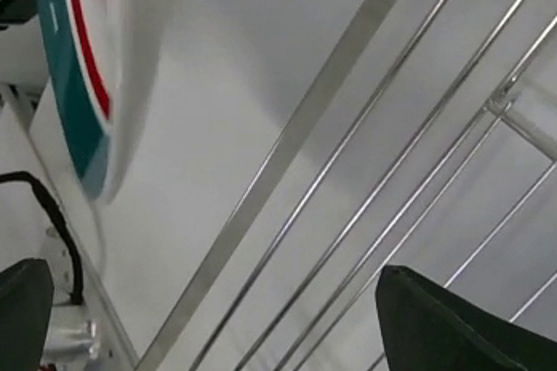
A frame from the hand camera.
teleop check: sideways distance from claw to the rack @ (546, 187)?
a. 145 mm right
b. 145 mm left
a
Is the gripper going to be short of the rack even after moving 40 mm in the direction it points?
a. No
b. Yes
b
